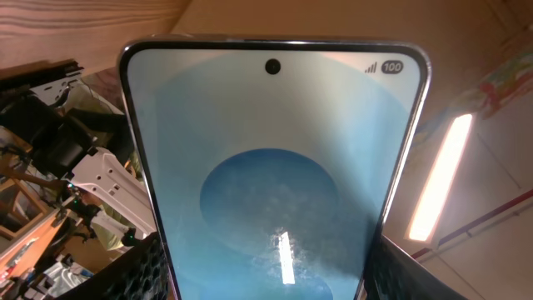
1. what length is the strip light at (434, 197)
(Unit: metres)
0.961
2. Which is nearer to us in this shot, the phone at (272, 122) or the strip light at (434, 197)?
phone
